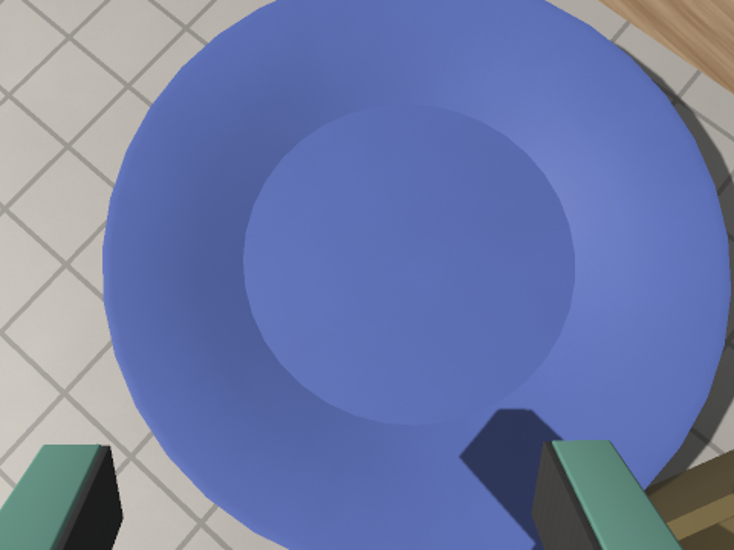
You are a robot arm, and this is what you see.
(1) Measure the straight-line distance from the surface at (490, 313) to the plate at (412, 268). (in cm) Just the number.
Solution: 3
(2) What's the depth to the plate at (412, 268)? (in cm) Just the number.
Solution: 22
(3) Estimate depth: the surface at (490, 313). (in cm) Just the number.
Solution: 21
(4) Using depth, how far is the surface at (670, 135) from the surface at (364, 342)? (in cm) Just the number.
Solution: 12
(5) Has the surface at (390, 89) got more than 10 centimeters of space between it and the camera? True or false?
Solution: True
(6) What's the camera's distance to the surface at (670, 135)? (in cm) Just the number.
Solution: 21
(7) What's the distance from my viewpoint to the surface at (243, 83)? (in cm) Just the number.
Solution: 22
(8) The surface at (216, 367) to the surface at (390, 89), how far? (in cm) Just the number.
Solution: 11
